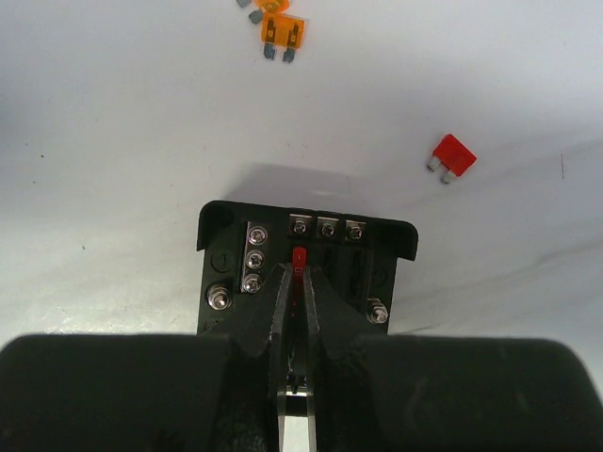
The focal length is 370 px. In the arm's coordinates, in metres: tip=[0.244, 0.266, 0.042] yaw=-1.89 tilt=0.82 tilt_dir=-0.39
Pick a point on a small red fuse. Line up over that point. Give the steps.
Small red fuse: pixel (450, 154)
Going straight down, the gripper lands at: (287, 261)
Offset right in the image ≈ 0.081 m
Offset up in the image ≈ 0.052 m
Image right, in the arm's axes = (cos(yaw), sin(yaw)) = (cos(-1.89), sin(-1.89)) = (-0.314, -0.949)
Image up, in the arm's axes = (-sin(yaw), cos(yaw)) = (0.949, -0.314)
Move = offset right × image right + offset up × image up = 0.081 × (-0.314, -0.949) + 0.052 × (0.949, -0.314) = (0.024, -0.093) m
Target = tip + move = (0.244, 0.266) + (0.024, -0.093) = (0.268, 0.173) m
Distance to move = √(0.024² + (-0.093)²) = 0.096 m
Lined up before moving (within 0.02 m)? 0.096 ≥ 0.02, so no
